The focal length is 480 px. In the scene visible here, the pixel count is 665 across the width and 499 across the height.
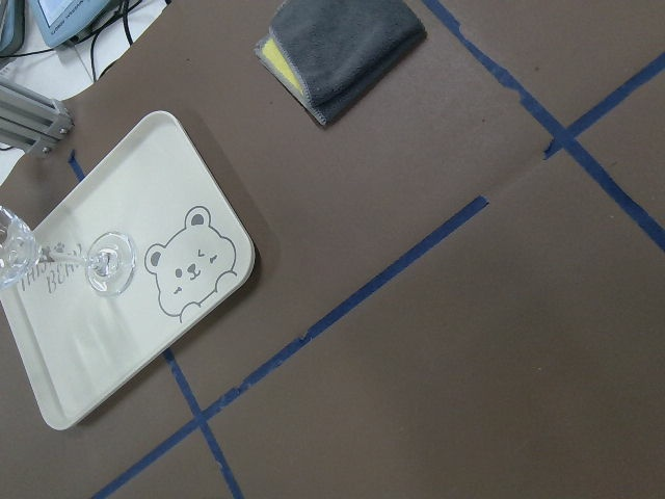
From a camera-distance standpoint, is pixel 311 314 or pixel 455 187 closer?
pixel 455 187

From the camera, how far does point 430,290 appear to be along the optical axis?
1.256ft

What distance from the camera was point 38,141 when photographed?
21.99 inches

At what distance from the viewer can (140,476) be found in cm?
46.7

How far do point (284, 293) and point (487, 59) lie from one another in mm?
262

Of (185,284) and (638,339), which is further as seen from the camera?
(185,284)

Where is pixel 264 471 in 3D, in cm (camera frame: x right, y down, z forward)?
(-6.0, 19.4, 41.7)

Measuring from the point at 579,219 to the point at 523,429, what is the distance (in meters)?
0.156

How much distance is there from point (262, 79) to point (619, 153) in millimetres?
323

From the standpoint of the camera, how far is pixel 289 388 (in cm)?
41.9

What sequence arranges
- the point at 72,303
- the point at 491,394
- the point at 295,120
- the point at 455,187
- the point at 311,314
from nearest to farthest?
the point at 491,394
the point at 455,187
the point at 311,314
the point at 295,120
the point at 72,303

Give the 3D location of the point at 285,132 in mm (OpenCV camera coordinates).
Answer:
(-46, -110, 458)

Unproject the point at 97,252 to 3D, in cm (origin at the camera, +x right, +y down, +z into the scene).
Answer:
(-26.0, 0.5, 52.7)

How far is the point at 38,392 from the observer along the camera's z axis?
1.718 feet

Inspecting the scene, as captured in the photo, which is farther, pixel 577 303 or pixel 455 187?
pixel 455 187

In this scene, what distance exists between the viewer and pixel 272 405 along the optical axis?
423 millimetres

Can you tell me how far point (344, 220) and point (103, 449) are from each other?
0.343m

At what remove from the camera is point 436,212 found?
390 millimetres

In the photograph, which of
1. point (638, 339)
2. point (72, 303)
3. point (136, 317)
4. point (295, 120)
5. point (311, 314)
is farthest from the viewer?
point (72, 303)

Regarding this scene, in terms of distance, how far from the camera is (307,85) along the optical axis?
0.430 meters

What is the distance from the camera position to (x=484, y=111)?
386 millimetres

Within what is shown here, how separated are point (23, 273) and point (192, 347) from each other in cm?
15.9

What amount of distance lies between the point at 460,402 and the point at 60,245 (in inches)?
18.42
